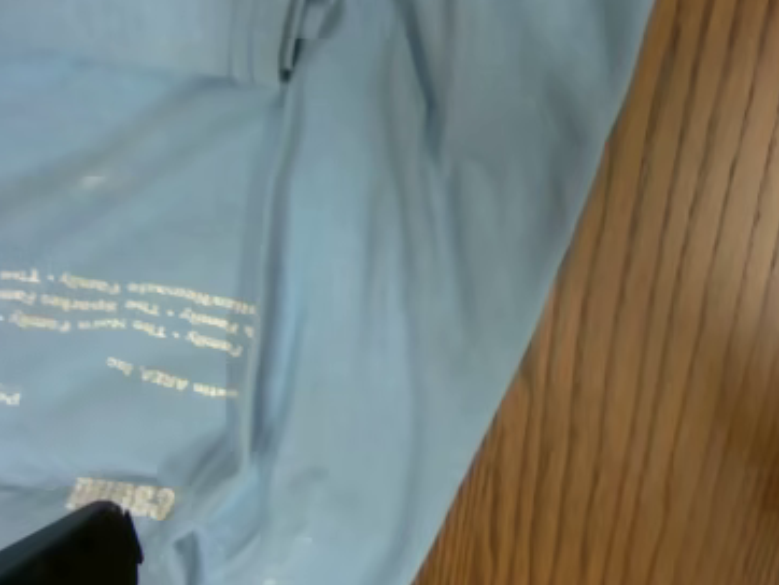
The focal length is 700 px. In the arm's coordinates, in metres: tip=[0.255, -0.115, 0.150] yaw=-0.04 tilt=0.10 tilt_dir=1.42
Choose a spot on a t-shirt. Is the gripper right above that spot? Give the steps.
T-shirt: pixel (162, 280)
Going straight down, the gripper lands at: (458, 236)
Offset right in the image ≈ -0.107 m
Offset up in the image ≈ -0.018 m
Image right, in the arm's axes = (cos(yaw), sin(yaw)) = (cos(-0.04), sin(-0.04)) = (0.999, -0.040)
Image up, in the arm's axes = (-sin(yaw), cos(yaw)) = (0.040, 0.999)
Move = offset right × image right + offset up × image up = -0.107 × (0.999, -0.040) + (-0.018) × (0.040, 0.999) = (-0.108, -0.014) m
Goal = tip + move = (0.255, -0.115) + (-0.108, -0.014) = (0.147, -0.129) m
Distance to move = √((-0.108)² + (-0.014)²) = 0.109 m
Lined up (within 0.02 m)? 0.109 ≥ 0.02, so no
